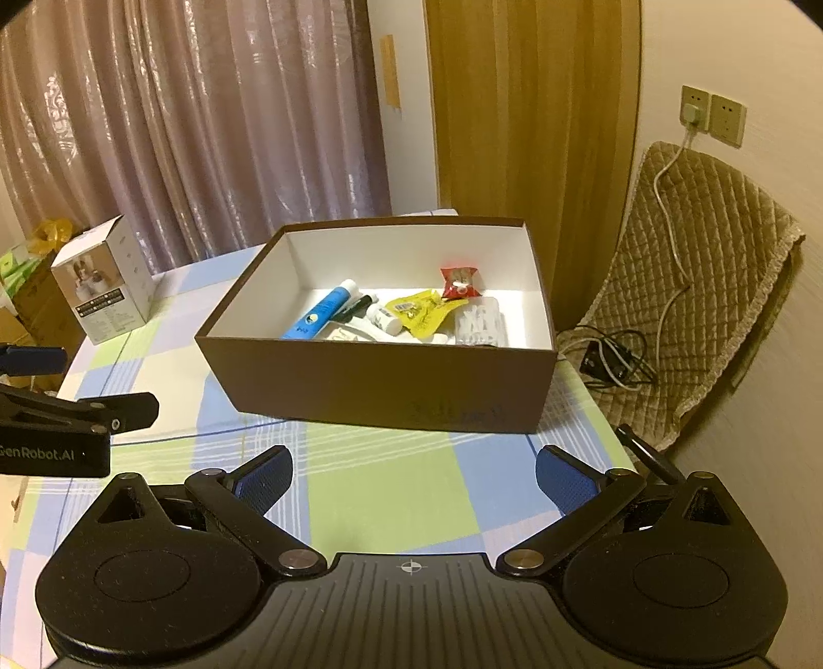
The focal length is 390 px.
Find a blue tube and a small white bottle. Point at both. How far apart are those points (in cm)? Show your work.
Blue tube: pixel (329, 305), depth ≈ 50.7 cm
Small white bottle: pixel (378, 314), depth ≈ 48.5 cm
Difference across the image ≈ 7.0 cm
Depth difference = 50.7 - 48.5 = 2.2 cm
Total distance = √(difference across the image² + depth difference²) = √(7.0² + 2.2²) = 7.3 cm
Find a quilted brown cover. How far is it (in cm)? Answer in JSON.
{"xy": [644, 275], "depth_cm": 73.7}
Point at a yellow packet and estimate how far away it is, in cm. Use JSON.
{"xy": [424, 310], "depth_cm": 48.6}
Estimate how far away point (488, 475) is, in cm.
34.2
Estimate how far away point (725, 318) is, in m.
0.515
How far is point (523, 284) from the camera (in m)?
0.516
